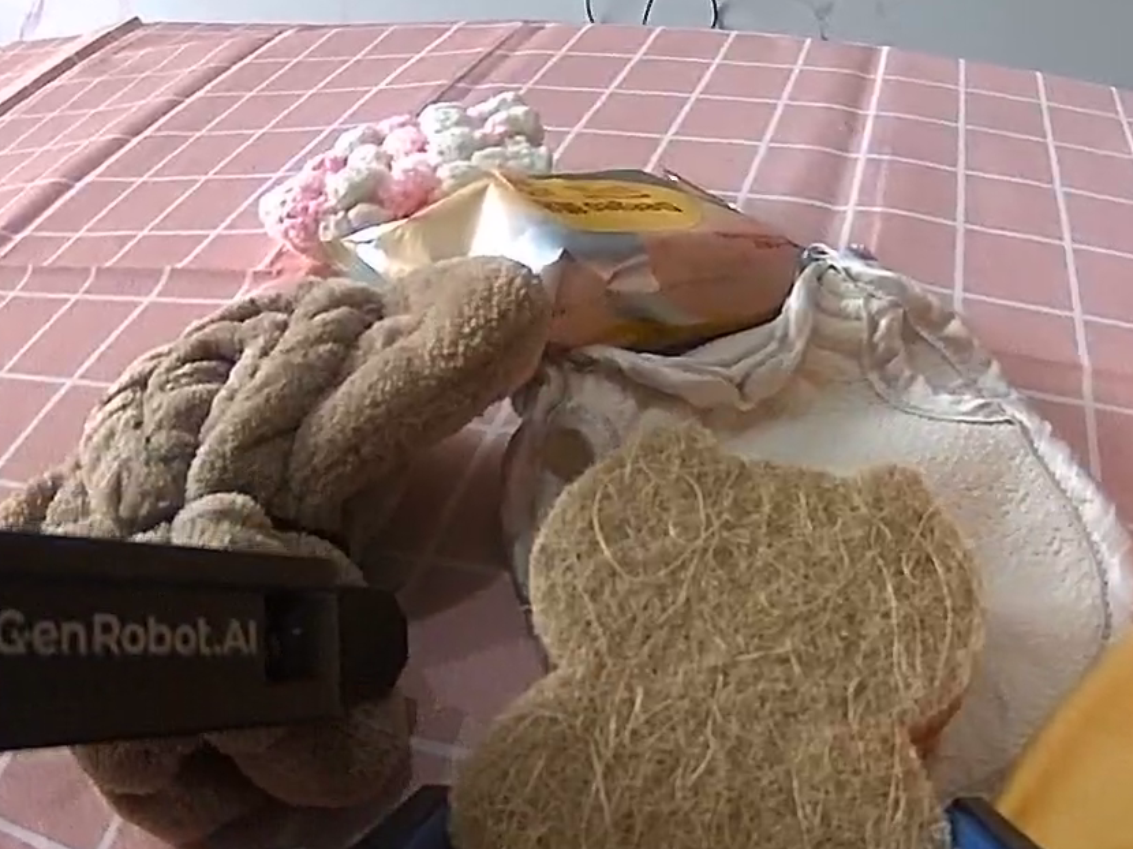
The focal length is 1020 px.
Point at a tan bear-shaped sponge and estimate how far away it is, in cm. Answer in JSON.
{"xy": [703, 838], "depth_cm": 12.8}
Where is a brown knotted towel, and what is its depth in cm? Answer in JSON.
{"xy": [279, 426], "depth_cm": 17.3}
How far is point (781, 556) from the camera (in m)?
0.157
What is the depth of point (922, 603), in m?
0.151
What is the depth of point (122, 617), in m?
0.110
